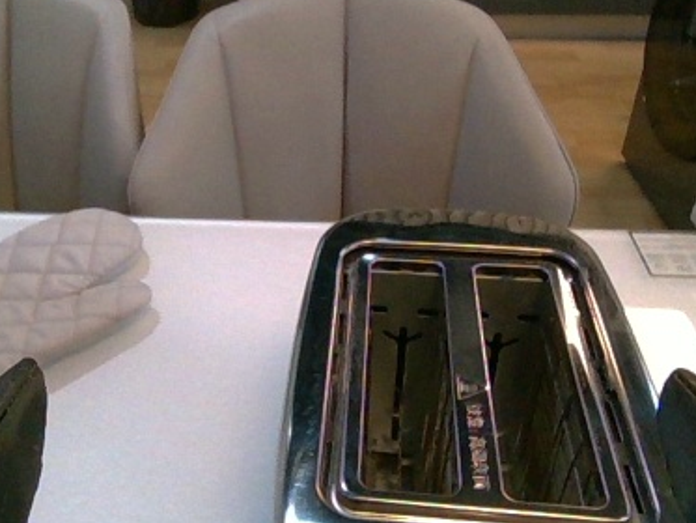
pixel x=372, y=234-to-pixel x=127, y=451 depth gap: 11.6 centimeters.
which nearer pixel x=355, y=228 vs pixel x=385, y=55: Pixel x=355, y=228.
camera depth of pixel x=114, y=505: 48.5 centimeters.
measured depth of pixel x=355, y=133: 91.6 centimeters.
